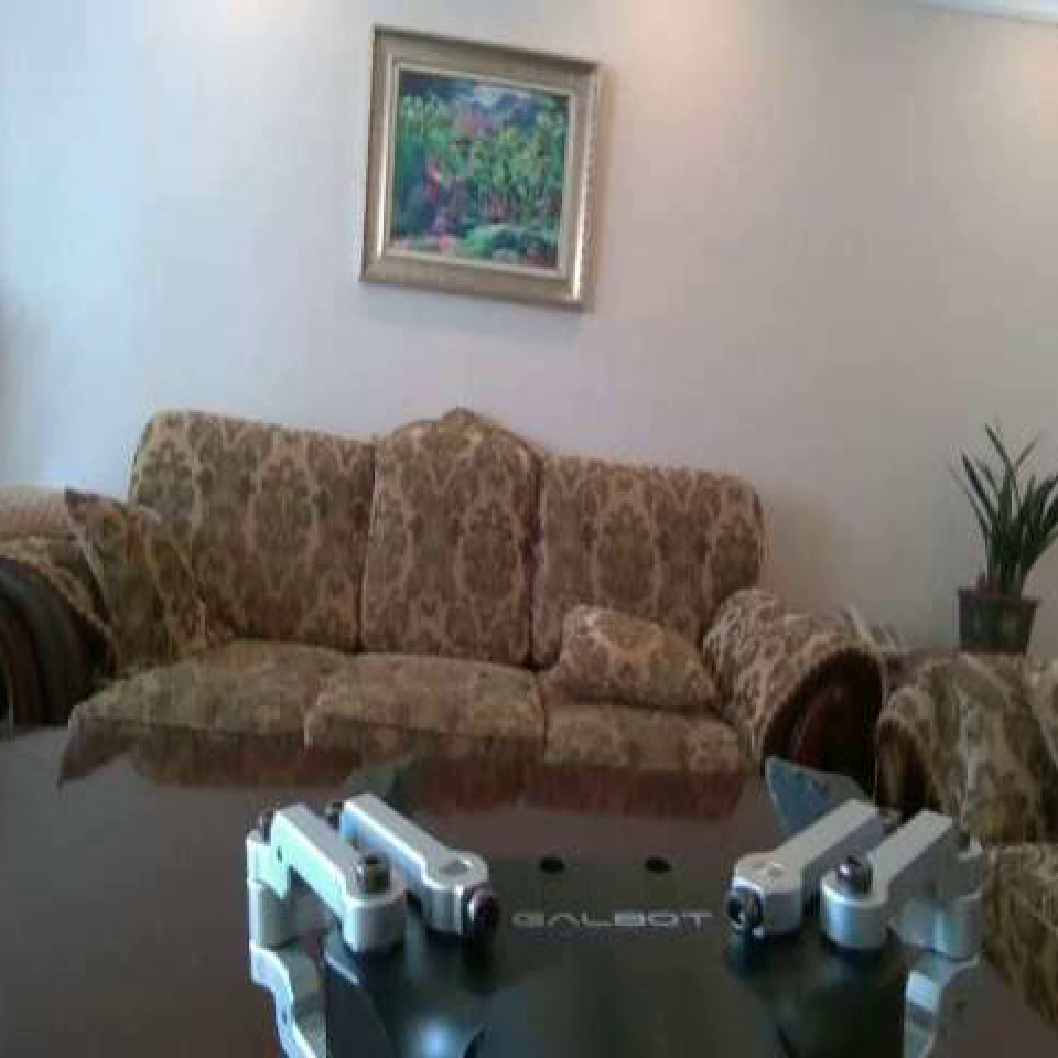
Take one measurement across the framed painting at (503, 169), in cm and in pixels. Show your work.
Real size ≈ 77.5 cm
Endpoints: (369, 162), (591, 174)
Size in the image = sqrt((591 - 369)^2 + (174 - 162)^2) = 222 px
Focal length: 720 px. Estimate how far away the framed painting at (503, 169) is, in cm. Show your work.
Depth = focal length * real size / size in the image = 720 * 77.5 / 222 = 251.4 cm
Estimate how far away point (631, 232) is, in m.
2.57
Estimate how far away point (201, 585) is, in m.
2.15
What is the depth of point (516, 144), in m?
2.50
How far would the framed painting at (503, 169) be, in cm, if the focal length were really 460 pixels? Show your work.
Depth = focal length * real size / size in the image = 460 * 77.5 / 222 = 160.6 cm
